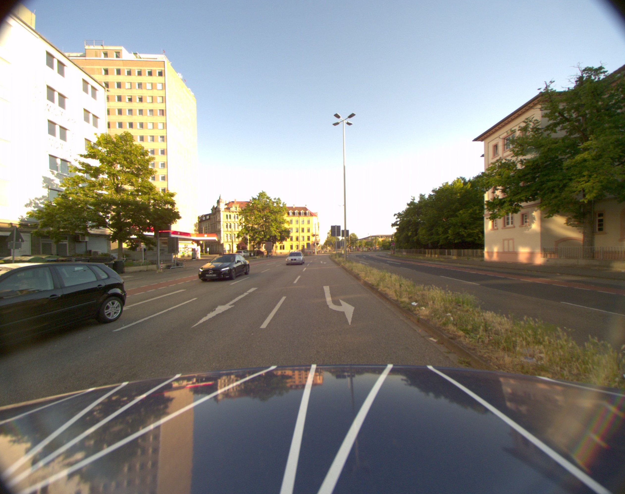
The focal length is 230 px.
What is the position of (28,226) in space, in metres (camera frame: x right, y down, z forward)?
(-21.02, -1.49, 16.84)

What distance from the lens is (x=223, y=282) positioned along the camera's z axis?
1244cm

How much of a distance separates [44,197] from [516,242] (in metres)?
38.9

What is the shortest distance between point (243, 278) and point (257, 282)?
8.34ft

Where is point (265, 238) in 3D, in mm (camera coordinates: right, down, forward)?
(-11781, -1970, 55895)

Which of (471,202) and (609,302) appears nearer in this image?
(609,302)

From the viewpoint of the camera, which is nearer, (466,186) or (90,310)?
(90,310)

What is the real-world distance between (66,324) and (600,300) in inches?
537

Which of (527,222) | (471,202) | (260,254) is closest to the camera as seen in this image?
(527,222)

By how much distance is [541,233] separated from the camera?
56.6 ft

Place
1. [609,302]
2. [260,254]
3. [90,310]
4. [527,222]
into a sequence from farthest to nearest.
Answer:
[260,254]
[527,222]
[609,302]
[90,310]

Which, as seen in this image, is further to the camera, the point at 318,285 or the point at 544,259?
the point at 544,259

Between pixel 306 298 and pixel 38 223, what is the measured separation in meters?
23.3

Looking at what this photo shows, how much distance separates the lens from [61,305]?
417 centimetres

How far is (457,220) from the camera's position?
28.0 meters

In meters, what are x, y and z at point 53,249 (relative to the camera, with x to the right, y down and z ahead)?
(-21.06, 0.25, 18.48)

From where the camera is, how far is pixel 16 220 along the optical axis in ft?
53.2

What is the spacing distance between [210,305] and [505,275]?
15959 mm

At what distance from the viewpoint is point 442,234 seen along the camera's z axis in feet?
98.6

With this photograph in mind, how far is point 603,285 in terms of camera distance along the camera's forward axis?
977cm

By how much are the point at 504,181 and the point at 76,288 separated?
71.2 ft

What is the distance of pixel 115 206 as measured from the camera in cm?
1555

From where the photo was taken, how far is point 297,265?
901 inches
